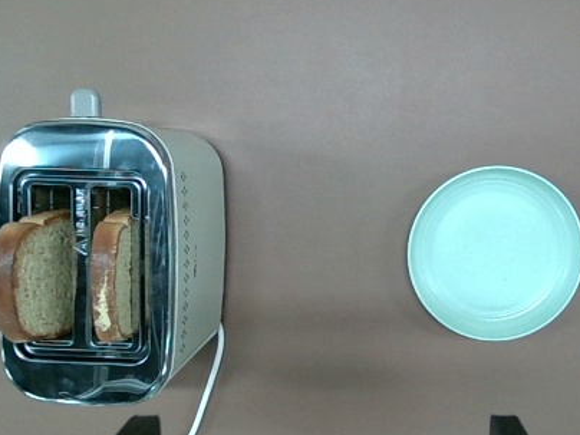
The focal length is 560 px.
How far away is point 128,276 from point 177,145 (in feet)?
0.42

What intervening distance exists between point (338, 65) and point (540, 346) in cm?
40.3

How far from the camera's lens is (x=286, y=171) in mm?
648

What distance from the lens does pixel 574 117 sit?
59.2 cm

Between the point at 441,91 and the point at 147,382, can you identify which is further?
the point at 441,91

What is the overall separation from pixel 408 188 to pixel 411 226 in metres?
0.04

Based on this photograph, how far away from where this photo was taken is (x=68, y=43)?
0.67 meters

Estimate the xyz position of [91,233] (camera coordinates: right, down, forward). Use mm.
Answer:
(-167, 13, 498)

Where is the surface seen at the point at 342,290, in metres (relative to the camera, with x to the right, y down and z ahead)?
(0.062, 0.086, 0.651)

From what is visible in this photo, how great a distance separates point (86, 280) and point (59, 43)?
0.32m

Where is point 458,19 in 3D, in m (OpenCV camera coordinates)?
(0.189, -0.223, 0.602)

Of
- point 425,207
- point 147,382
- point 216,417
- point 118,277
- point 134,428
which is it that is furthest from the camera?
point 216,417

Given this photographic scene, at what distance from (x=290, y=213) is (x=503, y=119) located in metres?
0.27

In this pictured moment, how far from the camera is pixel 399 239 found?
63.6cm

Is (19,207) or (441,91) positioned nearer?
(19,207)

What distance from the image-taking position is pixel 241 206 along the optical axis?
660 millimetres

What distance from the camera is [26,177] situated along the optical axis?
19.71 inches

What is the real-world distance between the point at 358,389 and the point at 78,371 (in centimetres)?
31.3

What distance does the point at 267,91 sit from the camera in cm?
64.3

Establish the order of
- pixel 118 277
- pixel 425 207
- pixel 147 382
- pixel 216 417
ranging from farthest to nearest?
pixel 216 417, pixel 425 207, pixel 147 382, pixel 118 277

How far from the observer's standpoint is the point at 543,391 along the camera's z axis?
626mm

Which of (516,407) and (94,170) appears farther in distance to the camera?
(516,407)

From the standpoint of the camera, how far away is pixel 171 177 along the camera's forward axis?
0.49 metres
